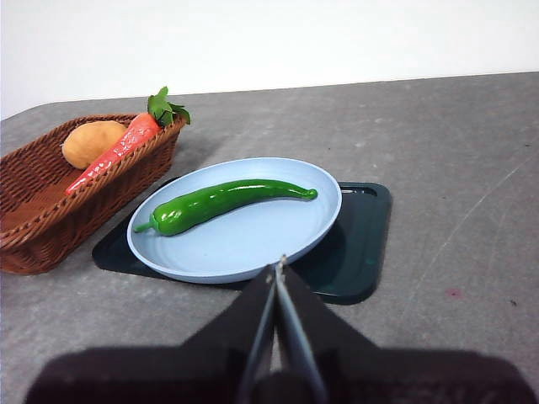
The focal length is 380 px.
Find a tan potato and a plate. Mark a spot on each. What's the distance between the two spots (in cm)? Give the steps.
Tan potato: pixel (90, 139), depth: about 49.1 cm
Plate: pixel (227, 248), depth: about 34.4 cm
Gap in the image plane: about 23.1 cm
Depth gap = 49.1 - 34.4 = 14.7 cm
Total distance = sqrt(gap in the image plane^2 + depth gap^2) = sqrt(23.1^2 + 14.7^2) = 27.4 cm
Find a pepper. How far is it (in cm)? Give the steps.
Position in the image: (191, 209)
Edge pixels: (147, 222), (293, 184)
Apparent span = sqrt((293 - 147)^2 + (222 - 184)^2) = 151 px
Real span: about 14.8 cm
Distance from the camera = focal length * real span / apparent span = 380 * 14.8 / 151 = 37.2 cm
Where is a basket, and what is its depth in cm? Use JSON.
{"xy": [44, 222], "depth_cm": 32.0}
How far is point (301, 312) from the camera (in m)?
0.093
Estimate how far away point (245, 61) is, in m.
0.777
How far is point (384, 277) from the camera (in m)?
0.294
